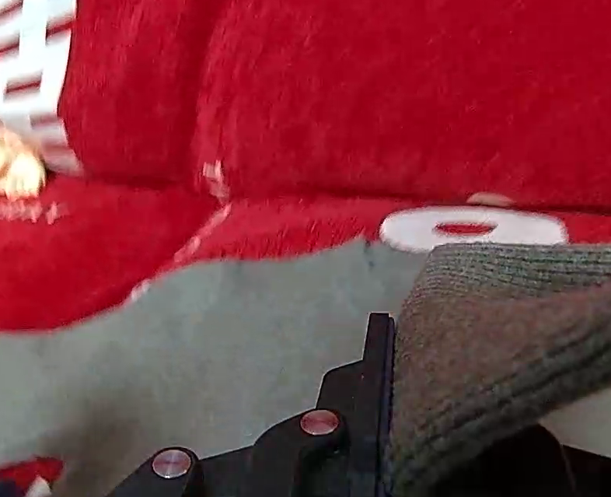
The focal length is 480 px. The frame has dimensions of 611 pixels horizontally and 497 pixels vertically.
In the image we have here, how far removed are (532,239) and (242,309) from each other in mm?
220

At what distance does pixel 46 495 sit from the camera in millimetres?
241

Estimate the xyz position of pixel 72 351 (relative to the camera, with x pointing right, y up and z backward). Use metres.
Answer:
(-0.190, -0.084, -0.347)

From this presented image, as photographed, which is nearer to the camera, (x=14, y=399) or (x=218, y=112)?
(x=14, y=399)

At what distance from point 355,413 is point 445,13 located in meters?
0.267

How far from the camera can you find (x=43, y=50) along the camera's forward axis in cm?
45.5

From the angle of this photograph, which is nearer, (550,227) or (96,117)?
(550,227)

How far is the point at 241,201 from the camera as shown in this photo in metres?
0.476

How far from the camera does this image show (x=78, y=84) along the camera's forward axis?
0.439m

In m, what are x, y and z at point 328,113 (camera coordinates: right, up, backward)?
(0.016, 0.101, -0.348)

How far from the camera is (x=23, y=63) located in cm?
47.3

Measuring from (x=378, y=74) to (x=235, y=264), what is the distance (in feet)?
0.576

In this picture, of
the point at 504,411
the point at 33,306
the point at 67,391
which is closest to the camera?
the point at 504,411

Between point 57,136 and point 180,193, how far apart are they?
6.31 inches

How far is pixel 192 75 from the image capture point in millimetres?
390

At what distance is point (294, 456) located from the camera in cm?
7.5

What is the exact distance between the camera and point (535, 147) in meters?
0.296
